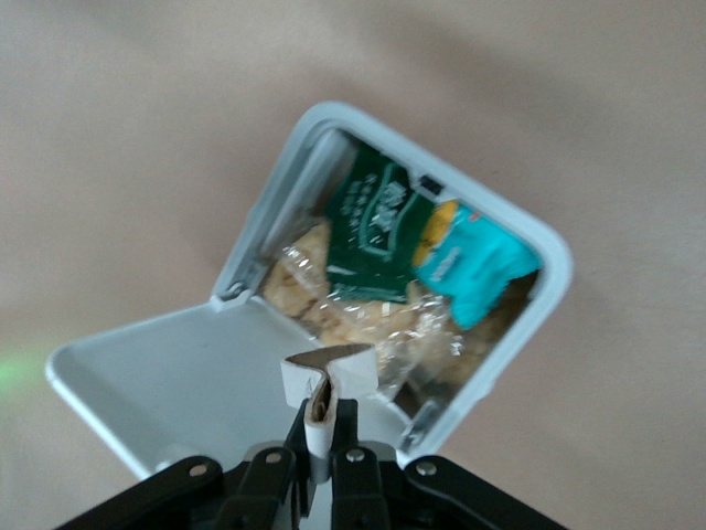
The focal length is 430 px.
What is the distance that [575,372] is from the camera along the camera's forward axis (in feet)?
0.965

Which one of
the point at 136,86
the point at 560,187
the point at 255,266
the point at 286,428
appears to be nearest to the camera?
the point at 286,428

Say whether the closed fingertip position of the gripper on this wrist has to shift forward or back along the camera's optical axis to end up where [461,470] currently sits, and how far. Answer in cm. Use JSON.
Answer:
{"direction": "back", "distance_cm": 5.6}

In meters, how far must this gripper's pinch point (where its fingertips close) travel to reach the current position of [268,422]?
0.047

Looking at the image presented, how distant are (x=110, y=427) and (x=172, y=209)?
0.913 feet

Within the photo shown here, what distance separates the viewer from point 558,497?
304mm

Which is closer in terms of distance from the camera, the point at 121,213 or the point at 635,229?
the point at 635,229

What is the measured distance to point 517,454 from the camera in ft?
1.023

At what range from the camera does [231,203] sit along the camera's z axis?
380 mm

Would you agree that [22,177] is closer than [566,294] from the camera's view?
No

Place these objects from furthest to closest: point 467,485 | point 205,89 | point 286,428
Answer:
point 205,89 → point 286,428 → point 467,485

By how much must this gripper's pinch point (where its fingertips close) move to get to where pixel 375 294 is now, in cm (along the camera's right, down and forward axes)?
(2.2, -4.5, 6.9)

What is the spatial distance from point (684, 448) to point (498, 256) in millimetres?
208

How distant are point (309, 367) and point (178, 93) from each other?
0.339 meters

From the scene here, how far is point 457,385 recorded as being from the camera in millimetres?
229

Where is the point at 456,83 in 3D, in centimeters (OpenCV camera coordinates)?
(7.2, -13.2, 30.5)

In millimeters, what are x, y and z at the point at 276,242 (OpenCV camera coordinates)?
(-47, -15, 255)

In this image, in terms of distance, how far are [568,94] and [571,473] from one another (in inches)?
10.30

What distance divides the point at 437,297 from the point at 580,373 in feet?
0.481

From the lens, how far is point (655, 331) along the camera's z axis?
275 mm

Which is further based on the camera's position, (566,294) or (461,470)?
(566,294)

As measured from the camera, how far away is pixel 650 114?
0.874 feet

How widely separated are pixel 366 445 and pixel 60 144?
0.491m

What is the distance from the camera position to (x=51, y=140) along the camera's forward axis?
1.492 feet

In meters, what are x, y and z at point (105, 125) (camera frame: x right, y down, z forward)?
(-0.252, -0.142, 0.425)

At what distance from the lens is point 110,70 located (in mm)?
416

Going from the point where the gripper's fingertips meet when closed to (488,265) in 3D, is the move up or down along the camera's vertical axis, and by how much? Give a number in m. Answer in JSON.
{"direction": "up", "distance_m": 0.060}
